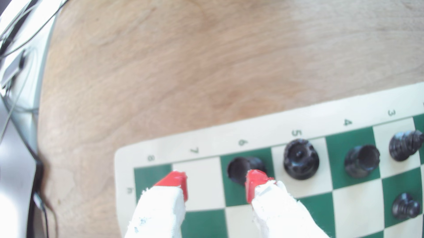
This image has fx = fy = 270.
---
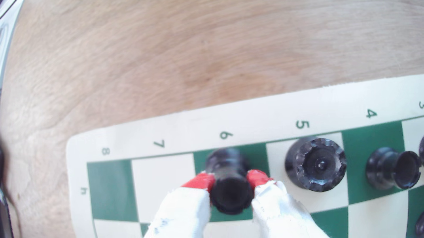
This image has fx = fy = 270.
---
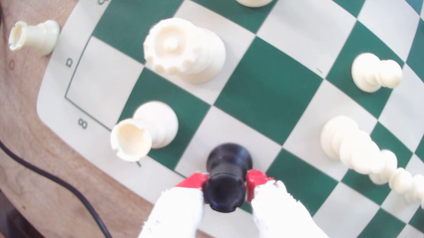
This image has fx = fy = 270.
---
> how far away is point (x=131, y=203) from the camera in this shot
about 0.136 m
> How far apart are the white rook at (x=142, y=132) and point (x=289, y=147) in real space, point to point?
about 0.066 m
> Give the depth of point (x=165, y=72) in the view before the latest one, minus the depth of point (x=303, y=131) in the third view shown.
0.029 m
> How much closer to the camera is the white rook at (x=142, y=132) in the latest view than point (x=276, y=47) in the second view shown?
0.040 m
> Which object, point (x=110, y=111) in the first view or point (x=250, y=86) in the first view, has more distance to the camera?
point (x=110, y=111) in the first view
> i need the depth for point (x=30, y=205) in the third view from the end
about 0.241 m
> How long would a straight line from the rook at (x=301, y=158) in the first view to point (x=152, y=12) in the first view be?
about 0.212 m
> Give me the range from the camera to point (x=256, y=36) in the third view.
about 0.115 m
